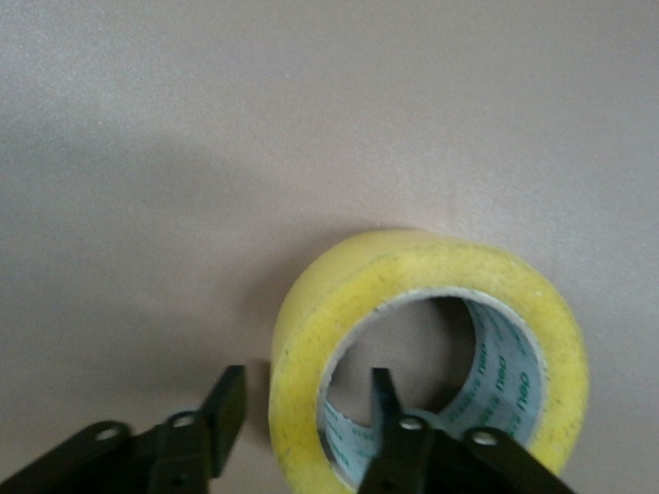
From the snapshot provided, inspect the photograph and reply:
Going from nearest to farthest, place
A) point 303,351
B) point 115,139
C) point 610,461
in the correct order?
1. point 303,351
2. point 115,139
3. point 610,461

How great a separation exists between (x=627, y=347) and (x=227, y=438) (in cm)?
18.2

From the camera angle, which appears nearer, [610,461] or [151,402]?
[151,402]

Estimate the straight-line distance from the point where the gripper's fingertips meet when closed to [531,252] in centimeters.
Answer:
11.5

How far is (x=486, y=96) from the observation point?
0.527 feet

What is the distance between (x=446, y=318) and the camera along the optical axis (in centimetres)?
17.0

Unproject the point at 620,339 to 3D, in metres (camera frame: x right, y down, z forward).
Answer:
(0.134, 0.041, 0.184)

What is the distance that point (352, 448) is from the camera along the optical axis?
149mm

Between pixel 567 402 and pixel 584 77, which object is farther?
pixel 584 77

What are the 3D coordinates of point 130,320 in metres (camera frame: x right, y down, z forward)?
(-0.078, 0.027, 0.153)

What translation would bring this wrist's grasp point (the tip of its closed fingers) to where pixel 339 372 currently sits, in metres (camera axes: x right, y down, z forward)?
(0.013, -0.012, 0.003)

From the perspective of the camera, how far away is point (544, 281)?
0.13 meters

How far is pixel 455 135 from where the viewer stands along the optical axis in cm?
16.1

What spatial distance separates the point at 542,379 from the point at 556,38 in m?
0.14

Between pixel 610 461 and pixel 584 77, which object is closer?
pixel 584 77

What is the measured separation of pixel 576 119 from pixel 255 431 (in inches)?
7.40

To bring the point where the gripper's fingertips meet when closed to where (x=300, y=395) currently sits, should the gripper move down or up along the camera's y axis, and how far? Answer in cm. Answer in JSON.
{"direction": "up", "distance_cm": 1.8}

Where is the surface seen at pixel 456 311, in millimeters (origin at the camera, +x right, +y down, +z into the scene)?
(53, 26, 170)

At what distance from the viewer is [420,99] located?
157mm

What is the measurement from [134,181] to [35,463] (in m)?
0.09

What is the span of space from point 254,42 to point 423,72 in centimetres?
6.6

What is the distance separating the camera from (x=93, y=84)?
141 mm

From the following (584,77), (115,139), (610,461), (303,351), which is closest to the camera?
(303,351)

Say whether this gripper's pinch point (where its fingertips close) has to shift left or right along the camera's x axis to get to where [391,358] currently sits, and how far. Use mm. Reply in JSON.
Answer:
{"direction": "right", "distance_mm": 35}

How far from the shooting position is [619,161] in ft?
0.57

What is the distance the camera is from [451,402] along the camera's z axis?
0.572ft

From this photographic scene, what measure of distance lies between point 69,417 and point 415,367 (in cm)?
14.0
